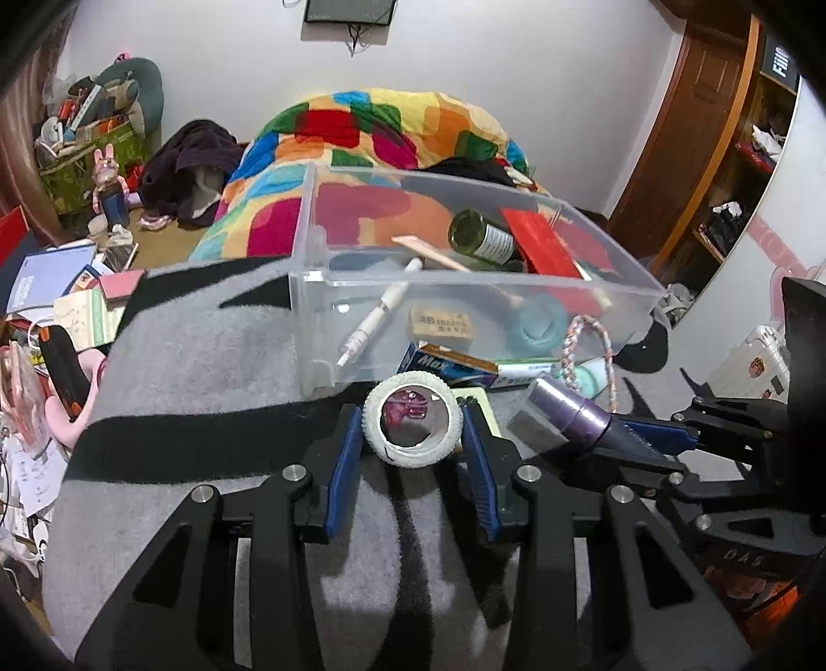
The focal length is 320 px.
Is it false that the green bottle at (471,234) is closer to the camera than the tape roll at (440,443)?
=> yes
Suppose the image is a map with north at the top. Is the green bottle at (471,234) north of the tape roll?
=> yes
